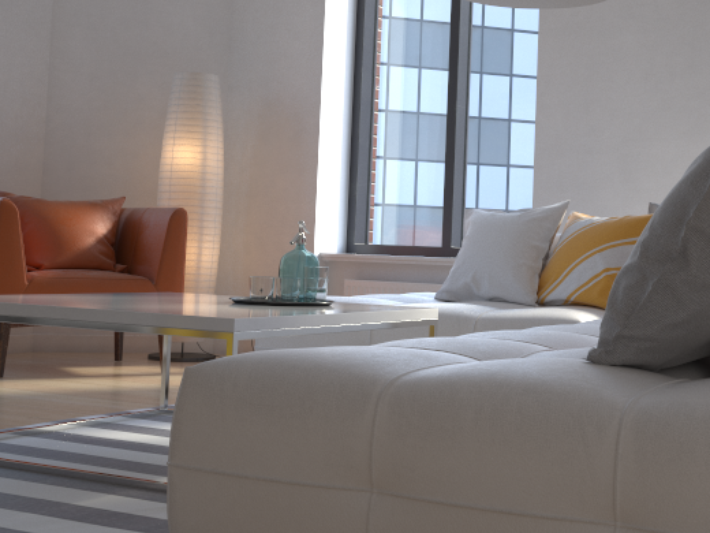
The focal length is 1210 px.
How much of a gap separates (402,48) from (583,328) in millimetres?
4041

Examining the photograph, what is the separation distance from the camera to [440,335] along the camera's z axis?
14.2 ft

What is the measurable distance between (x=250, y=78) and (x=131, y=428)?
335 centimetres

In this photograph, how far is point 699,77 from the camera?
18.6ft

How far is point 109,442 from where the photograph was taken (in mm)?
3801

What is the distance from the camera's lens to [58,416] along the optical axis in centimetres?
442

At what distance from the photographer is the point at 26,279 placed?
5566 mm

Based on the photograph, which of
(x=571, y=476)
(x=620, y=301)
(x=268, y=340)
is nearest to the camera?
(x=571, y=476)

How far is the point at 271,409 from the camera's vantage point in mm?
2082

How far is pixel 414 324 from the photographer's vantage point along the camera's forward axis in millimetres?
3774

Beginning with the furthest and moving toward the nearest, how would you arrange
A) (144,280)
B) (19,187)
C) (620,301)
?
(19,187)
(144,280)
(620,301)

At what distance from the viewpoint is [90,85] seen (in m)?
6.92

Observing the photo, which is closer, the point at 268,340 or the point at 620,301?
the point at 620,301

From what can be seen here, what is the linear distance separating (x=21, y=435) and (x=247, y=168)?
132 inches

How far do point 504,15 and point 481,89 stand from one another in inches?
17.2

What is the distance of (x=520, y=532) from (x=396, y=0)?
18.3 feet

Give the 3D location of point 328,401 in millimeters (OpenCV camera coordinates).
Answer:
(-42, 221, 2037)

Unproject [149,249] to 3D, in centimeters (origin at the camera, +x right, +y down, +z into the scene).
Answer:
(-98, -9, 594)

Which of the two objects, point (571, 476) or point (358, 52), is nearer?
point (571, 476)

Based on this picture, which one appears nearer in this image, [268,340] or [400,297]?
[268,340]

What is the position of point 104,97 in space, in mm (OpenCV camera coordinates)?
(-1411, -957, 6939)

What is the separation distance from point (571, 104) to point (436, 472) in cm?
435

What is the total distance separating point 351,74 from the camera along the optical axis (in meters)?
7.04
